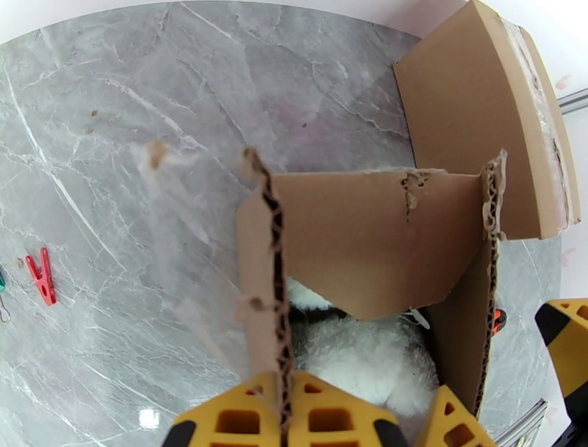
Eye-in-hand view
- the red clip at [43, 276] z distance from camera (cm): 22.3
- point [379, 98] vs point [240, 333] nearer: point [240, 333]
- point [387, 56] or point [159, 312] farther away: point [387, 56]
